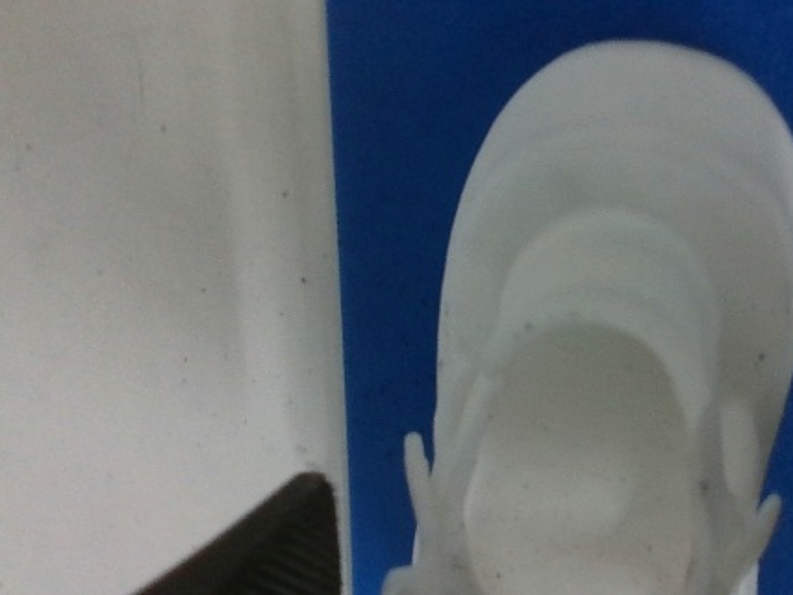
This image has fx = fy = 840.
The off-center distance of the shoe at 612,349 from the gripper centerline is 0.6cm right.
Measured in the wrist cam image, the shoe at 612,349's vertical distance from the end effector's aim line is 2.7cm up.
Looking down the gripper's axis, the fingertips are behind the shoe at 612,349 by 1.4cm.
